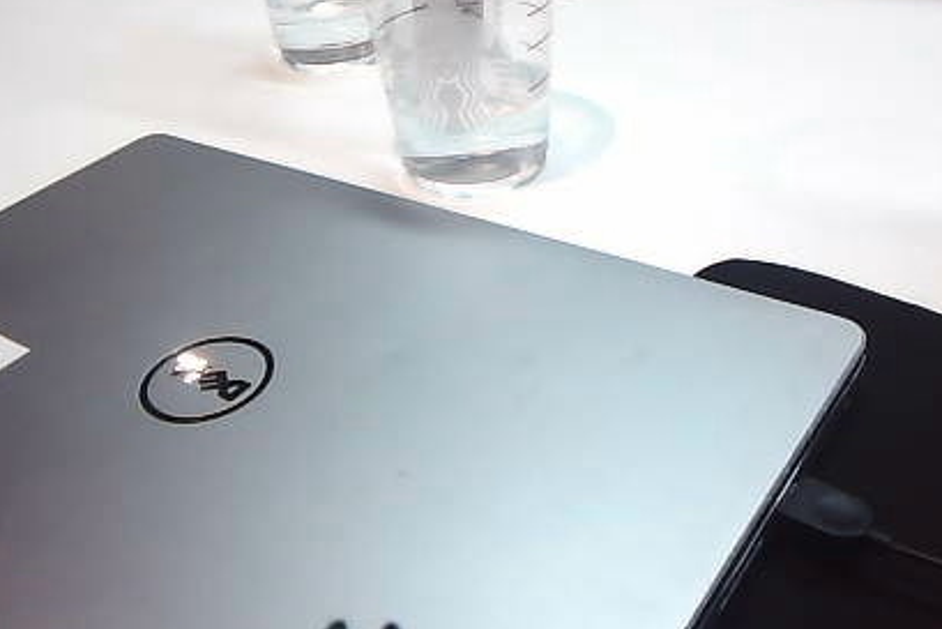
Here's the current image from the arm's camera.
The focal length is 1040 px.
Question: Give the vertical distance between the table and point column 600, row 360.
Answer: 1.0 inches.

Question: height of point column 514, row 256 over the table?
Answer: 1.0 inches.

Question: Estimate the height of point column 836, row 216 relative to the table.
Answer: 0.0 inches.

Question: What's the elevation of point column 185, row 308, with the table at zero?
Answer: 0.9 inches.

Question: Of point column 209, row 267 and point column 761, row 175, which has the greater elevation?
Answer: Point column 209, row 267.

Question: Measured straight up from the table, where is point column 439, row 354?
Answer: 0.9 inches.

